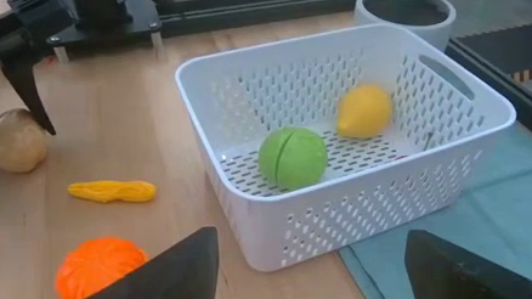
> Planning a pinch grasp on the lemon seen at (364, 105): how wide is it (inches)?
About 1.7 in, judging by the image.
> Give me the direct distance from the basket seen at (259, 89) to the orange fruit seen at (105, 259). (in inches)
Roughly 6.9 in in a straight line.
